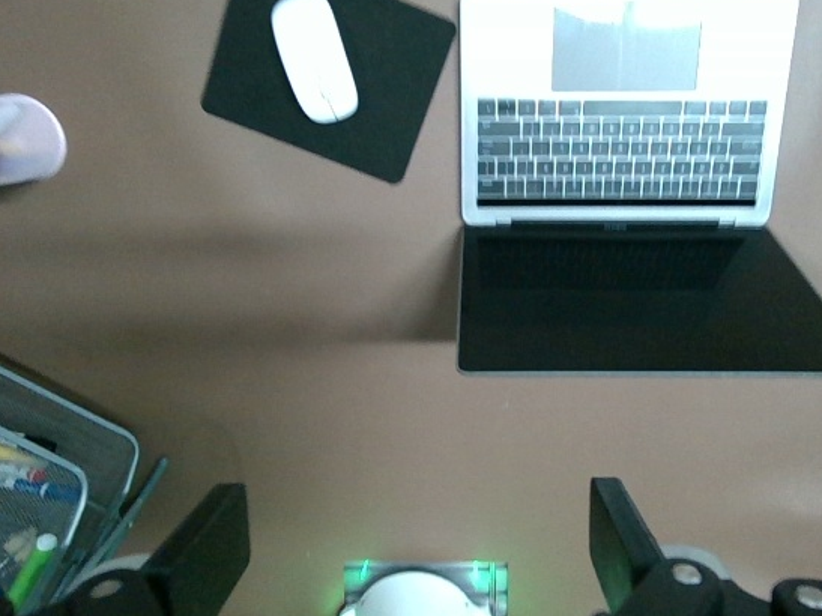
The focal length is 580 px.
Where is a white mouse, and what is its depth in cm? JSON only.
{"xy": [308, 41], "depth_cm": 52.3}
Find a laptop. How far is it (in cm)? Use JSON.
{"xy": [622, 113], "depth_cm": 54.6}
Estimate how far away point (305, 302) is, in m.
0.611
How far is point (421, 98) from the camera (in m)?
0.553
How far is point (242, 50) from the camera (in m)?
0.547
